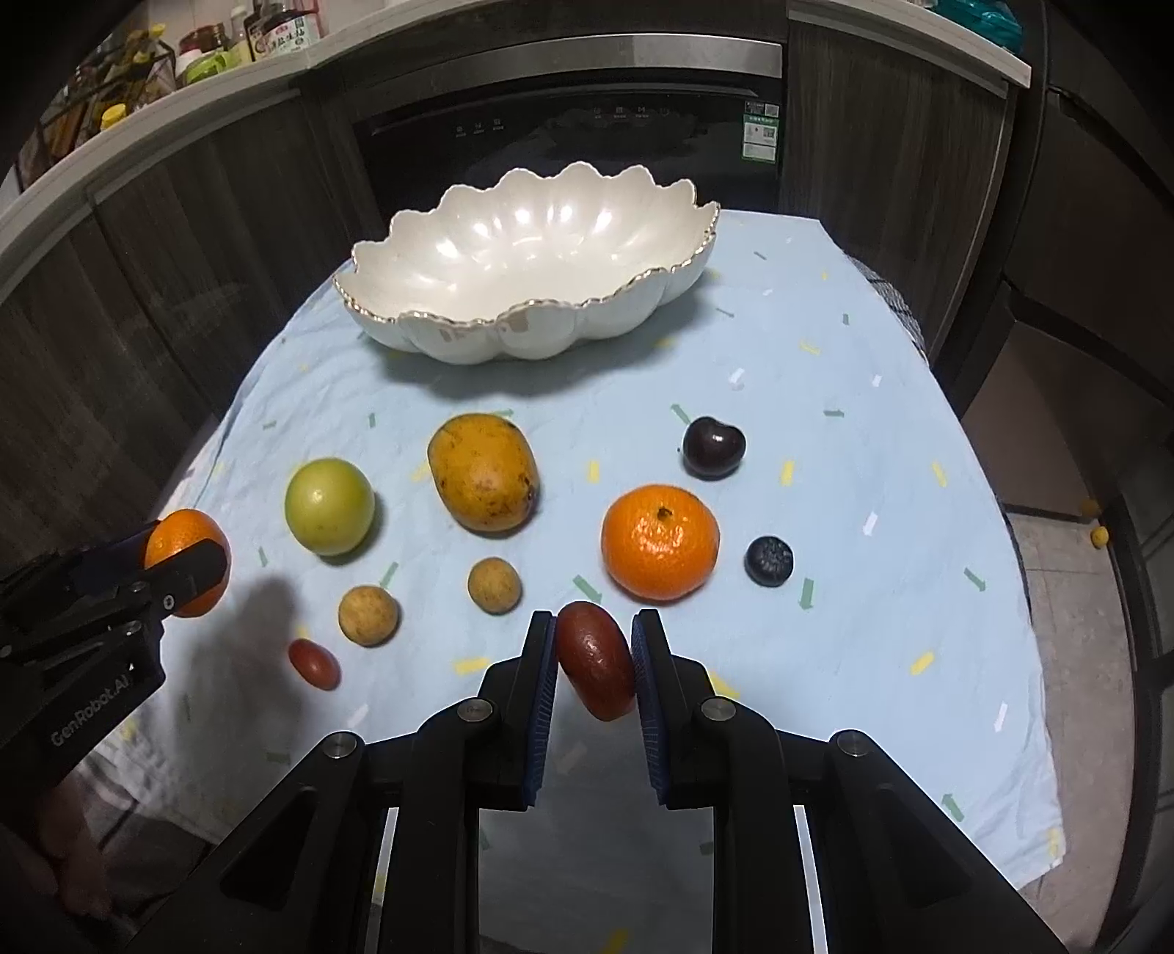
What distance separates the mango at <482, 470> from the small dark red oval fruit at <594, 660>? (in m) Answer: 0.107 meters or so.
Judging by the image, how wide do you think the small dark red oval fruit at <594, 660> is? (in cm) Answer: Just about 1.8 centimeters.
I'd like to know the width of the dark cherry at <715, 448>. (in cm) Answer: About 2.9 centimeters.
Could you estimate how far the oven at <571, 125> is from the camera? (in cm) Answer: The oven at <571, 125> sits about 42.4 centimeters away.
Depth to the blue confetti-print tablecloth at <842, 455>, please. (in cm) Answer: It's roughly 21.3 centimeters from the lens.
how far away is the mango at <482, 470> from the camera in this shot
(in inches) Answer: The mango at <482, 470> sits about 7.5 inches away.
